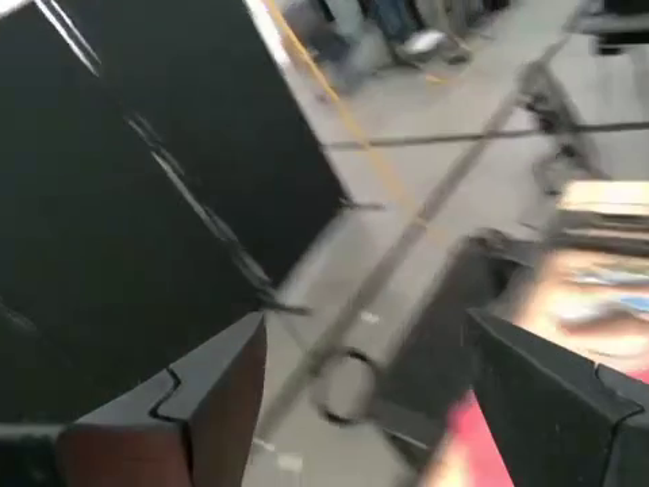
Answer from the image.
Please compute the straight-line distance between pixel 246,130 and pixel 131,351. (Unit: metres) 1.2
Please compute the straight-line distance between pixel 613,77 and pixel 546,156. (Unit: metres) 0.8
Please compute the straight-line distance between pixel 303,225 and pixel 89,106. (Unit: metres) 1.3
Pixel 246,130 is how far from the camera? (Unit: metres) 2.3
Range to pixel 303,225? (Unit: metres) 2.6
